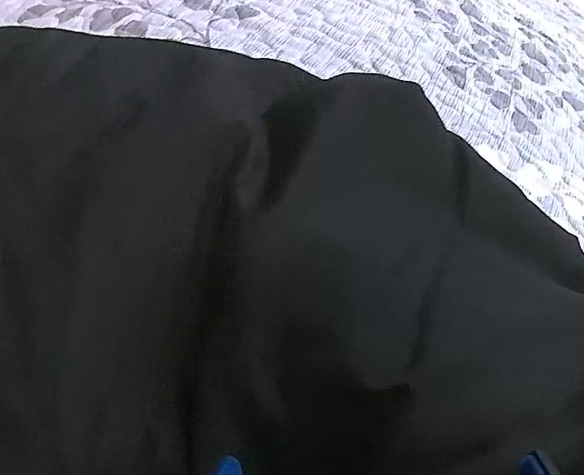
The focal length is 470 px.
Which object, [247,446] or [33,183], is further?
[33,183]

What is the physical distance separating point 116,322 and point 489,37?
0.375 metres

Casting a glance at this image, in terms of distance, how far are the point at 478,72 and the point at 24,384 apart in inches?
13.50

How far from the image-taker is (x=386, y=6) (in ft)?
1.144

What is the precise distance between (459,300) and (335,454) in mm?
62

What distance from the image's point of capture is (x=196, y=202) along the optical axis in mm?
157

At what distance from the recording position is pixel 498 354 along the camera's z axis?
0.429ft

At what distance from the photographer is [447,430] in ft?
0.386

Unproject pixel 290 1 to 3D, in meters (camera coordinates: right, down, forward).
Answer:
(-0.009, -0.180, 0.324)

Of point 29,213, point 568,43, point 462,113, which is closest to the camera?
point 29,213

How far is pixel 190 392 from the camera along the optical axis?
0.435 ft

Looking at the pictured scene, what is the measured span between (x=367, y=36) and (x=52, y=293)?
270mm

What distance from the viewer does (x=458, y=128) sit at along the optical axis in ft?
0.923

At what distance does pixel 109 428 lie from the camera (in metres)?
0.124

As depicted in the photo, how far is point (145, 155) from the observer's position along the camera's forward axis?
0.542ft

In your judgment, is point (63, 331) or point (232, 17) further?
point (232, 17)

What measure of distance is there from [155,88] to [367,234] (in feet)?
0.356

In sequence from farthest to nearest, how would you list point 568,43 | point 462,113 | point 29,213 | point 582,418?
point 568,43
point 462,113
point 29,213
point 582,418

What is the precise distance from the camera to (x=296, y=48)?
0.292 meters

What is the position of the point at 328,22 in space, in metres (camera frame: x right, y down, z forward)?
(0.019, -0.158, 0.316)

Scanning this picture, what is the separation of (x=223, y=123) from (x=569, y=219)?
0.724 ft

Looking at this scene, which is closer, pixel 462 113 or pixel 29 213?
pixel 29 213

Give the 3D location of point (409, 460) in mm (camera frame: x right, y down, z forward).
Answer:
(31, 61, 116)
